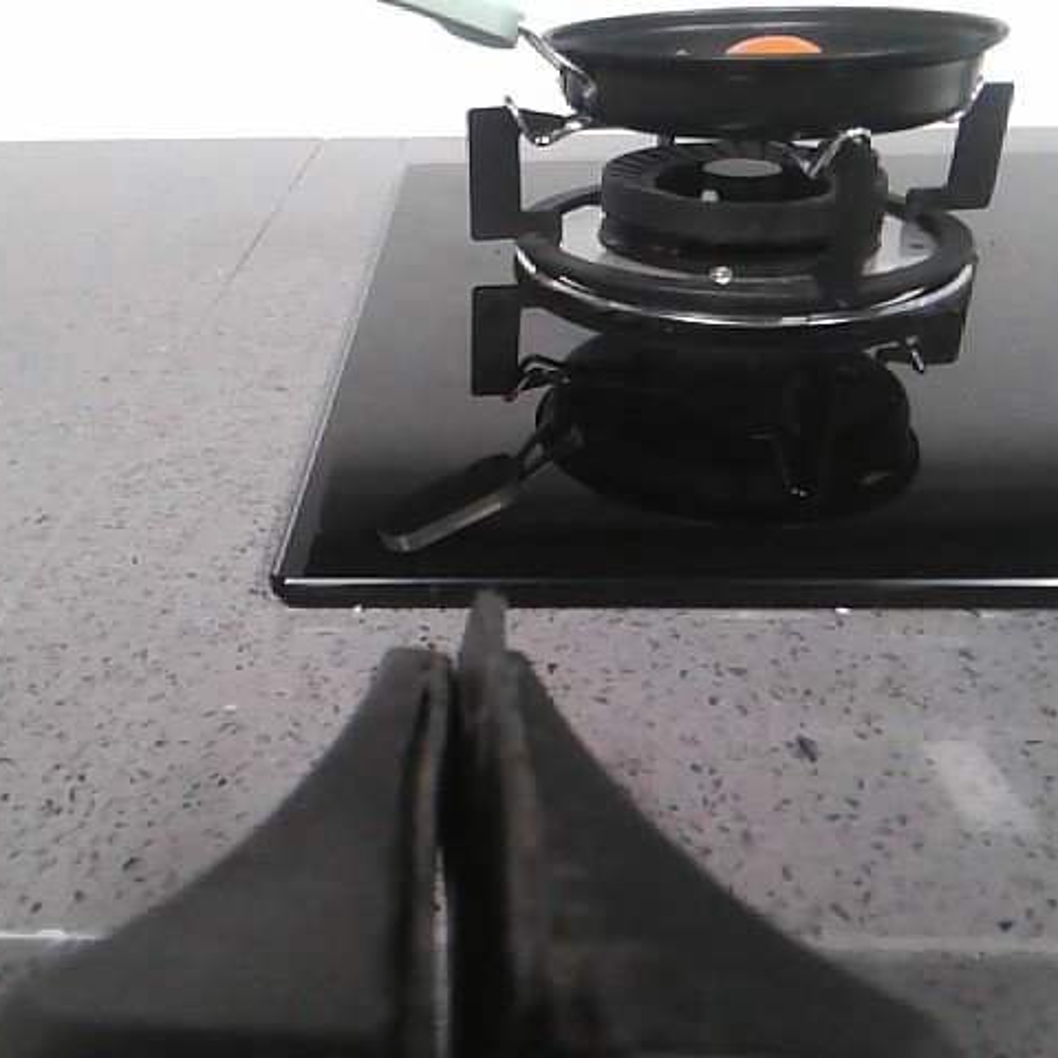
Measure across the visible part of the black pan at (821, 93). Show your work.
True size ≈ 13.4 cm
Opposite edges: (566, 78), (978, 70)
Apparent size = √((978 − 566)² + (78 − 70)²) = 412 px
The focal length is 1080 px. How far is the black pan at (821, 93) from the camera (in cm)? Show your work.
Distance from the camera = focal length × true size ÷ apparent size = 1080 × 13.4 ÷ 412 = 35.1 cm
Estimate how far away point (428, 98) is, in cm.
68.1
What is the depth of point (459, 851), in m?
0.101
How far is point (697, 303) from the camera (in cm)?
37.3
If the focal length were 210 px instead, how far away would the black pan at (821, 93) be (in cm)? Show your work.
Distance from the camera = focal length × true size ÷ apparent size = 210 × 13.4 ÷ 412 = 6.8 cm
